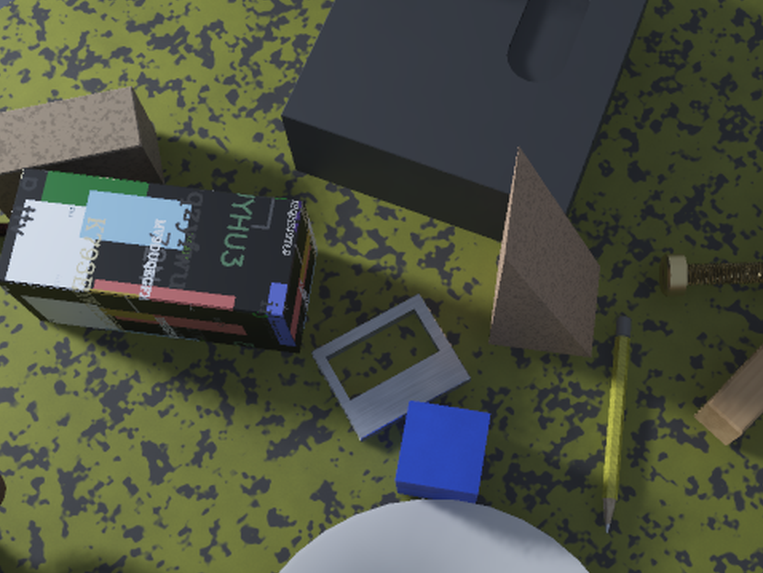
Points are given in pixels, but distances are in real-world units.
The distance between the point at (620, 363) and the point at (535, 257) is 103 millimeters.
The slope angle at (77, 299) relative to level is 90°.
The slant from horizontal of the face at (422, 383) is 0°.
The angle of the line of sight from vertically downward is 20°.
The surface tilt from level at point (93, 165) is 89°.
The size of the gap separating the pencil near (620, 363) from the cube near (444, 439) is 63 millimeters.
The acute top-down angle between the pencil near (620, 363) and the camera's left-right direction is 82°.
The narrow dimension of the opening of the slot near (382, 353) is 27 millimeters.
